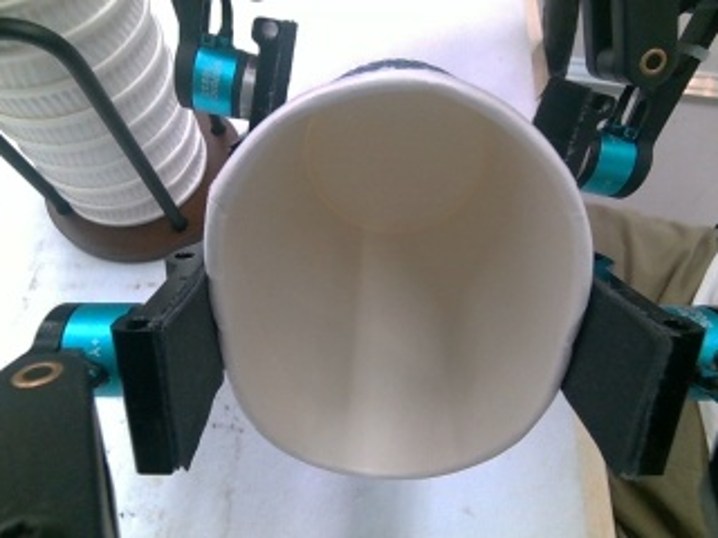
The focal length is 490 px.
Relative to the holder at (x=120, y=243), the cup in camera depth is closer.
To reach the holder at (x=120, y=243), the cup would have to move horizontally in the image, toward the left.
